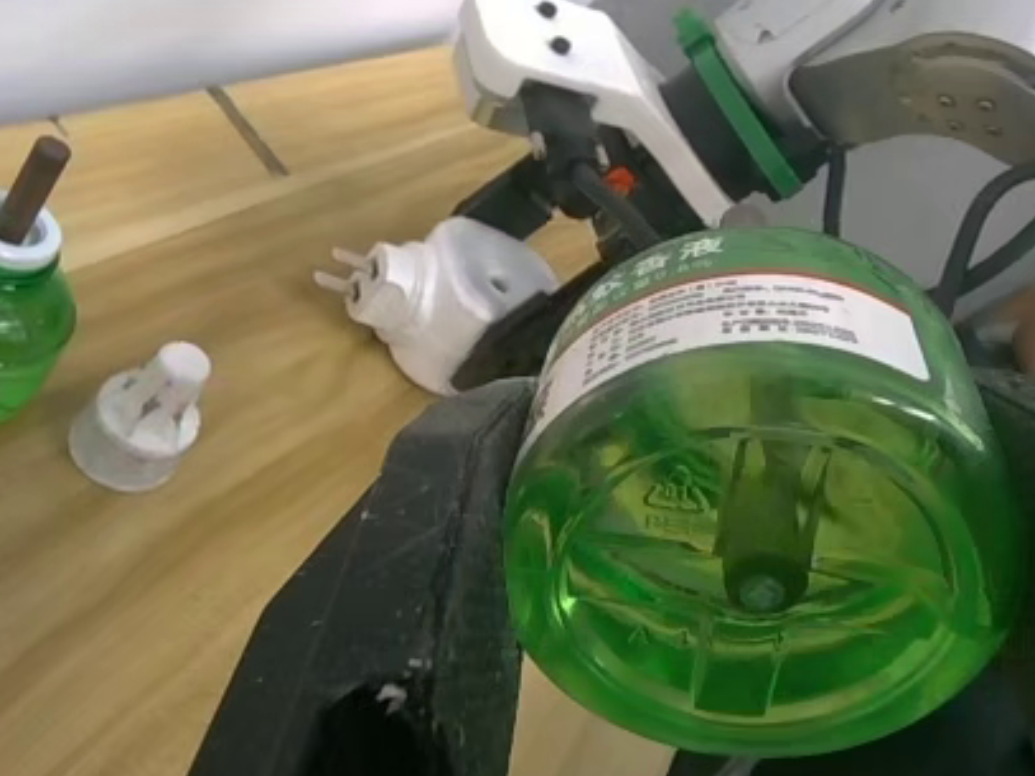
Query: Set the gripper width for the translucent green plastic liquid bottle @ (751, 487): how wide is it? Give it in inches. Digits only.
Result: 1.6
